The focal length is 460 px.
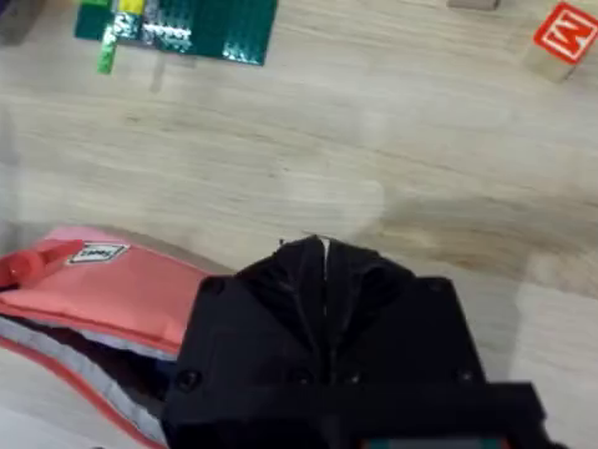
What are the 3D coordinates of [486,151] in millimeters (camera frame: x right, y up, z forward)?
(123, 48, 293)

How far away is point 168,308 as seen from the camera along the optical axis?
0.25 metres

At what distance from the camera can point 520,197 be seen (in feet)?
0.94

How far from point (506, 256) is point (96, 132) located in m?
0.31

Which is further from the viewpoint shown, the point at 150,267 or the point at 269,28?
the point at 269,28

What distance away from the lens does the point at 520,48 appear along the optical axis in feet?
0.96

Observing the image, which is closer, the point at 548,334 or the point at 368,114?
the point at 548,334

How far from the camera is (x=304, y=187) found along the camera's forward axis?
320 mm

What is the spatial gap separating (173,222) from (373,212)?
0.15 meters

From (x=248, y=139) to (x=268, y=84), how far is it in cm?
4.3

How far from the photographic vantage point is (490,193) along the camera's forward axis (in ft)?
0.95

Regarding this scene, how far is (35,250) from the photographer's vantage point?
0.30 meters

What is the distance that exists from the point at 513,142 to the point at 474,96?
0.04 metres

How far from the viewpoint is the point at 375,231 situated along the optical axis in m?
0.31

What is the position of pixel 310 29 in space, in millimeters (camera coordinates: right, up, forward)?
(9, 141, 327)

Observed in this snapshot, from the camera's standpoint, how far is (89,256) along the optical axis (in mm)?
296

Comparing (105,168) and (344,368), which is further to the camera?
(105,168)

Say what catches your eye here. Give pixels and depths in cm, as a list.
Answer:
- red block (566, 35): 25.8 cm
